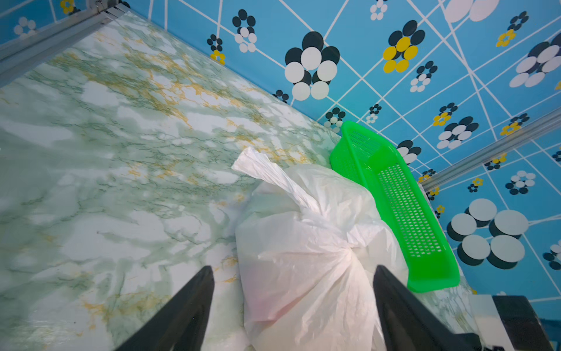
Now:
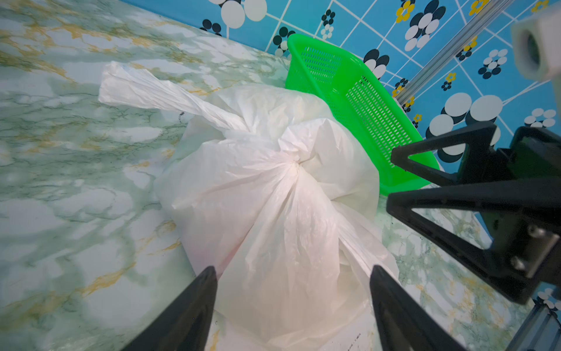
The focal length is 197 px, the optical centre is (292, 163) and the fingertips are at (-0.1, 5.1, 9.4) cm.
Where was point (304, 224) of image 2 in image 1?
[351, 304]
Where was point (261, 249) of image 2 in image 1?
[314, 313]
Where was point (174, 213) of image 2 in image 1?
[251, 258]
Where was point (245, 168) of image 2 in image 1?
[320, 247]
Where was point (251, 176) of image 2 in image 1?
[319, 252]
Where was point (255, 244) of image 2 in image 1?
[311, 308]
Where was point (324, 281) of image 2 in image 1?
out of view
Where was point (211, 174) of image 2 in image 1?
[295, 243]
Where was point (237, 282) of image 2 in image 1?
[291, 334]
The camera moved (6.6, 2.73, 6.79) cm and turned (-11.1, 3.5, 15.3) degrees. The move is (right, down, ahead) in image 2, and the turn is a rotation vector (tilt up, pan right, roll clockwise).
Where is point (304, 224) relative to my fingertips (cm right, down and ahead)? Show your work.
Match in image 1: (351, 304)
Lens distortion: small
Without the rotation = (351, 304) rotated by (11.1, -3.5, -15.3) degrees = (359, 235)
Shift in x = 359 - 304 = 55 px
Pixels from centre = 359 - 292 = 67 px
Depth = (focal length * move right - pixels from centre * move ahead) / shift = (197 * 6.6 - 67 * 6.79) / 55 = (1300.2 - 454.93) / 55 = 845.27 / 55 = 15.4 cm
Right of the camera ≈ 1.0 cm
Down from the camera ≈ 4.5 cm
Offset = (right, down, depth) - fingertips = (1.0, 4.5, 15.4) - (-0.1, 5.1, 9.4) = (1.1, -0.6, 6.0) cm
Is that point where the fingertips would close? no
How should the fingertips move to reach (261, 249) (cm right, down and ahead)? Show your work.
Match in image 1: (314, 313)
Lens distortion: small
Without the rotation = (314, 313) rotated by (11.1, -3.5, -15.3) degrees = (330, 251)
Shift in x = 330 - 261 = 69 px
Pixels from centre = 330 - 292 = 38 px
Depth = (focal length * move right - pixels from centre * move ahead) / shift = (197 * 6.6 - 38 * 6.79) / 69 = (1300.2 - 258.02) / 69 = 1042.18 / 69 = 15.1 cm
Right of the camera ≈ -2.4 cm
Down from the camera ≈ 6.2 cm
Offset = (right, down, depth) - fingertips = (-2.4, 6.2, 15.1) - (-0.1, 5.1, 9.4) = (-2.3, 1.1, 5.7) cm
Is that point where the fingertips would close? no
